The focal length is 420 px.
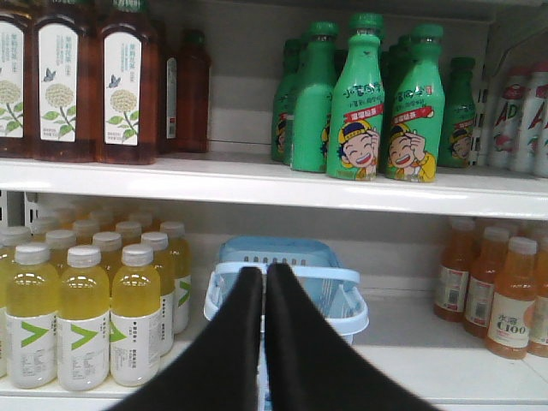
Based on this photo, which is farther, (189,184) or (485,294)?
(485,294)

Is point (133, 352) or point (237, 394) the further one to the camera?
point (133, 352)

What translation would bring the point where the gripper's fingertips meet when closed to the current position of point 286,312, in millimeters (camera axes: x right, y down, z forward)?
(5, -4, -32)

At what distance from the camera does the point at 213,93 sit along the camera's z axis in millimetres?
830

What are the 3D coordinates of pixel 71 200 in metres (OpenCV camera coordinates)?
(-0.372, 0.022, 0.825)

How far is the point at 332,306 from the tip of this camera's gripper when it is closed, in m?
0.542

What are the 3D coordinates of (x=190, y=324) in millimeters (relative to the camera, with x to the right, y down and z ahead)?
(-128, 238, 745)

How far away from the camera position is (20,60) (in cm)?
52.3

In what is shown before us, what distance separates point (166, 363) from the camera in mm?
630

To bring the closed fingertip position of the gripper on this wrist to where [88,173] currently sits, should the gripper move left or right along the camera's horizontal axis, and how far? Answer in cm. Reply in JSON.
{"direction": "left", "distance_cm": 20.2}

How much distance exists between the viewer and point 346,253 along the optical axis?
2.956 feet

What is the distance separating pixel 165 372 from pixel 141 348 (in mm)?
541

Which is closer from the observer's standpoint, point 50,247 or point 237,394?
point 237,394

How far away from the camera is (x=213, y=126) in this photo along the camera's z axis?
2.748 feet

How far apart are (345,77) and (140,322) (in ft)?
1.345

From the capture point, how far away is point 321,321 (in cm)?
8.6

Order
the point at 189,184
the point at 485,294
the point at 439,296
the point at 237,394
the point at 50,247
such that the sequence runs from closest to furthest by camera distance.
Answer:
1. the point at 237,394
2. the point at 189,184
3. the point at 50,247
4. the point at 485,294
5. the point at 439,296

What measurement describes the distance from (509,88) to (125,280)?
768 millimetres

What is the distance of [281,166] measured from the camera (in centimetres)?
64.7

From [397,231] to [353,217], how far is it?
104 millimetres

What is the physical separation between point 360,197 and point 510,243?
0.340 m

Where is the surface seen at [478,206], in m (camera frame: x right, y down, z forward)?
(0.269, 0.022, 0.533)

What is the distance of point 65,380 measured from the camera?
54.7 centimetres

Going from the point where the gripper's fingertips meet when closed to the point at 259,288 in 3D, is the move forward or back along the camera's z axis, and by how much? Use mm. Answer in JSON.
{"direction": "back", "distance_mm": 21}

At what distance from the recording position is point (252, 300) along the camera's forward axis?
0.307 feet

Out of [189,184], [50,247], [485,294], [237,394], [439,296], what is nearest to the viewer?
[237,394]
